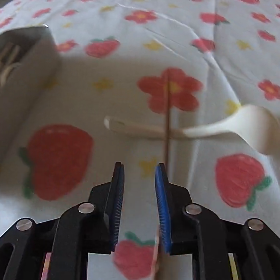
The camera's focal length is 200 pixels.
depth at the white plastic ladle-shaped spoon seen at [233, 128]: 16.3 centimetres
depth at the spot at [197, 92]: 20.7 centimetres
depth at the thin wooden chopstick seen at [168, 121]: 19.0 centimetres
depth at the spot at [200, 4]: 32.4 centimetres
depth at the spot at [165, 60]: 23.7 centimetres
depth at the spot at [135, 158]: 17.4 centimetres
